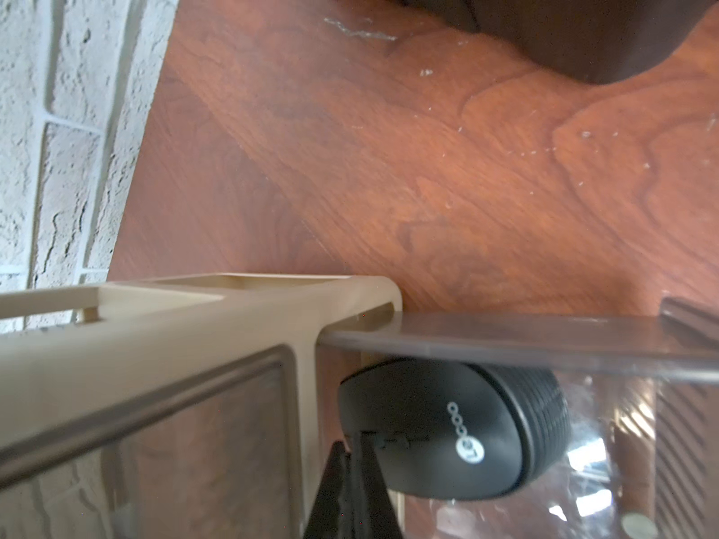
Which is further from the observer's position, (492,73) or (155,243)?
(155,243)

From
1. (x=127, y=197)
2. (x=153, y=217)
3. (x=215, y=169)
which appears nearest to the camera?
(x=215, y=169)

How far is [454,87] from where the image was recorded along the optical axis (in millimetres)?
149

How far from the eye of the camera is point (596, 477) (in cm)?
12.7

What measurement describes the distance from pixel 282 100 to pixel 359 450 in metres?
0.205

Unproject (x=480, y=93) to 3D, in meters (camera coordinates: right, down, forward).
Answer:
(0.056, -0.076, 0.143)

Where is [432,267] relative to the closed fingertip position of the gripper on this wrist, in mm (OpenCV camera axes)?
(40, -53, 67)

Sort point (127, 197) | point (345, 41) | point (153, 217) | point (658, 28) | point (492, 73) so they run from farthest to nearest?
point (127, 197), point (153, 217), point (345, 41), point (492, 73), point (658, 28)

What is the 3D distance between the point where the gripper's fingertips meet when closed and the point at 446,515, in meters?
0.114

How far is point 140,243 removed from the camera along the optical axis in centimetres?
33.5

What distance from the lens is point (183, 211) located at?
0.284 meters

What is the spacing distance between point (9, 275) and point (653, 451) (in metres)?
0.547

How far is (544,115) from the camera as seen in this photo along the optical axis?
0.429 feet

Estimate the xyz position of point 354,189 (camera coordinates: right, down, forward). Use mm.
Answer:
(-4, -44, 182)

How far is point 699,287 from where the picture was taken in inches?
4.35

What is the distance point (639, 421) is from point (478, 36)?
16.6 cm

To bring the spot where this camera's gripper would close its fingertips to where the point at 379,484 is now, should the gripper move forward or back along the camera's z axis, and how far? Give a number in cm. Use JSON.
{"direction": "back", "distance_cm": 2.3}

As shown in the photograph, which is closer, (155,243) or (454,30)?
(454,30)

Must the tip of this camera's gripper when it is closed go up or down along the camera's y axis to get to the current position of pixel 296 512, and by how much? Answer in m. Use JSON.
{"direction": "down", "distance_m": 0.019}

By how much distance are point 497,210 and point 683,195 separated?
0.198 ft

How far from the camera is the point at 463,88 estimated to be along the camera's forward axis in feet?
0.482

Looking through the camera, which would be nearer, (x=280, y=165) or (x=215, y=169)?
(x=280, y=165)

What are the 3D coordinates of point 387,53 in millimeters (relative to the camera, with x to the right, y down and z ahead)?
(15, -108, 166)

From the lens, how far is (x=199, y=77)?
255mm

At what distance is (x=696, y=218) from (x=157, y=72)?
392mm

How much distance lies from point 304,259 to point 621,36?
17.3 cm

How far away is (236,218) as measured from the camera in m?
0.242
